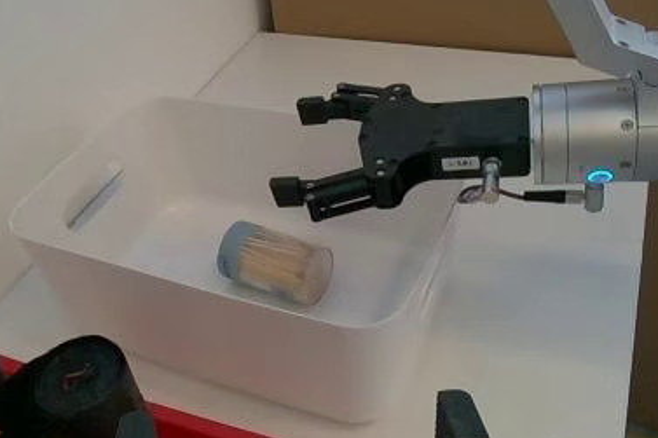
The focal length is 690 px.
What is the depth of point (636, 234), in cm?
55.7
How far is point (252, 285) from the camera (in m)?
0.539
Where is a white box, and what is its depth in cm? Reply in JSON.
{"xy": [123, 225], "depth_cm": 61.4}
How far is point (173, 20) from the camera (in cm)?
76.8
